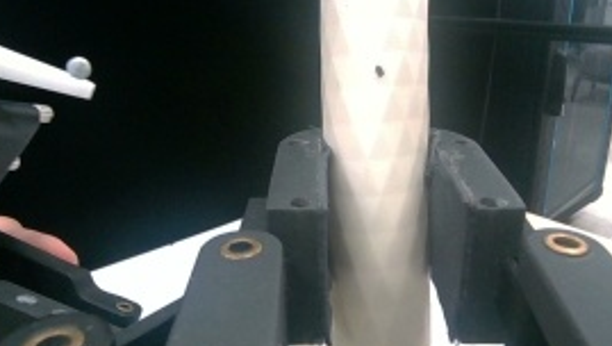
What depth does the camera see point (403, 89) at?
A. 181 mm B. 90 mm
B.

Need depth of point (183, 112) from the camera.
A. 1942 mm B. 1031 mm
B.

Point (588, 103) or point (356, 283), farther from camera?
A. point (356, 283) B. point (588, 103)
B.

What's the depth to point (137, 7)?
A. 568 mm B. 340 mm C. 949 mm
C.

Give the depth of point (376, 14) relative to the camera.
A. 89 mm B. 166 mm
A.

what is distance between point (137, 7) and point (356, 283)
A. 495 mm B. 974 mm
B.

how far away is point (360, 267) from the camera in this shot
A. 92 mm B. 45 mm
A.

